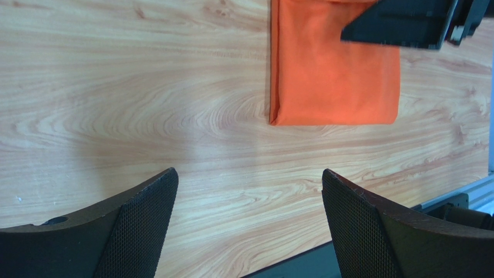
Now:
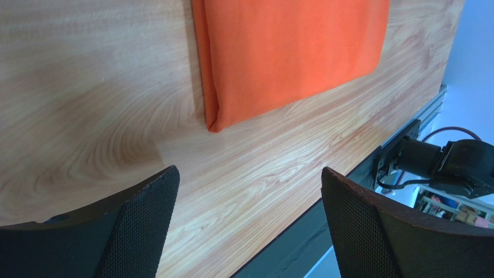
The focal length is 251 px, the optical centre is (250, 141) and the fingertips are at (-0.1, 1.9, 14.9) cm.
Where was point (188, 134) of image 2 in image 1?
[258, 123]
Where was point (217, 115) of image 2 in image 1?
[278, 112]
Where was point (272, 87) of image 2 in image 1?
[313, 105]
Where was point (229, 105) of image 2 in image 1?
[285, 107]
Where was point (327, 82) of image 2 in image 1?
[353, 116]
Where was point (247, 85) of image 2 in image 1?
[297, 98]
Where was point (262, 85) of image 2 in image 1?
[306, 102]
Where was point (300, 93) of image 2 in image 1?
[332, 118]
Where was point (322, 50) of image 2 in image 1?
[348, 92]
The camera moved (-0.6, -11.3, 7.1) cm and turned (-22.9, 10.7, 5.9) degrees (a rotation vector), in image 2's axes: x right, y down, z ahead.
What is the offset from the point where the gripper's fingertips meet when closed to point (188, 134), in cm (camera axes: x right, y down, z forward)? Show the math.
Same point in image 1: (258, 123)
Lens distortion: small
Corrected for the turn = (258, 123) rotated by (22.9, -10.7, -5.9) degrees = (200, 14)
Disparity in y = 14 - 134 = -120 px
Pixels from centre = 14 - 141 = -127 px
Depth = (focal length · move down - pixels from centre · move ahead) / disparity = (251 · (-11.3) - (-127) · 7.1) / (-120) = (-2836.3 - (-901.7)) / (-120) = -1934.6 / (-120) = 16.1 cm
Right of the camera = (x - centre x) · depth / focal length = (188 - 250) · 16.1 / 251 = -4.0 cm
Down from the camera = (y - centre y) · depth / focal length = (134 - 141) · 16.1 / 251 = -0.4 cm
From the fingertips = (right, down, depth) - fingertips = (-4.0, -0.4, 16.1) - (-0.1, 1.9, 14.9) = (-3.9, -2.3, 1.2) cm
Is that point where the fingertips would close? no
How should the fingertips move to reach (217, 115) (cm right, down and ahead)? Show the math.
Same point in image 1: (278, 112)
Lens distortion: small
Corrected for the turn = (278, 112) rotated by (22.9, -10.7, -5.9) degrees = (222, -2)
Disparity in y = -2 - 115 = -117 px
Pixels from centre = -2 - 141 = -143 px
Depth = (focal length · move down - pixels from centre · move ahead) / disparity = (251 · (-11.3) - (-143) · 7.1) / (-117) = (-2836.3 - (-1015.3)) / (-117) = -1821 / (-117) = 15.6 cm
Right of the camera = (x - centre x) · depth / focal length = (217 - 250) · 15.6 / 251 = -2.1 cm
Down from the camera = (y - centre y) · depth / focal length = (115 - 141) · 15.6 / 251 = -1.6 cm
From the fingertips = (right, down, depth) - fingertips = (-2.1, -1.6, 15.6) - (-0.1, 1.9, 14.9) = (-2.0, -3.5, 0.7) cm
Is that point where the fingertips would close? no
